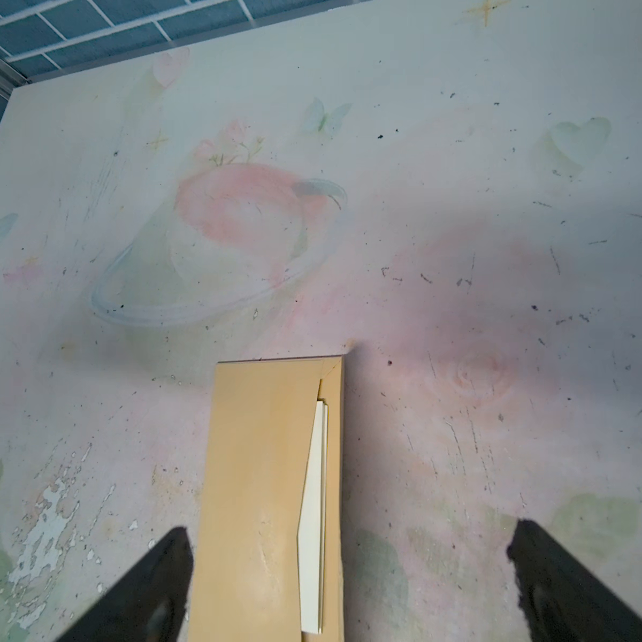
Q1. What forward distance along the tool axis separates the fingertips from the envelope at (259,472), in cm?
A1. Approximately 12.8cm.

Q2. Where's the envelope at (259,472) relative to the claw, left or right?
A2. Left.

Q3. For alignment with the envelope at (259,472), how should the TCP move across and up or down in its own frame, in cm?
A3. Left 6.0cm and down 10.9cm.

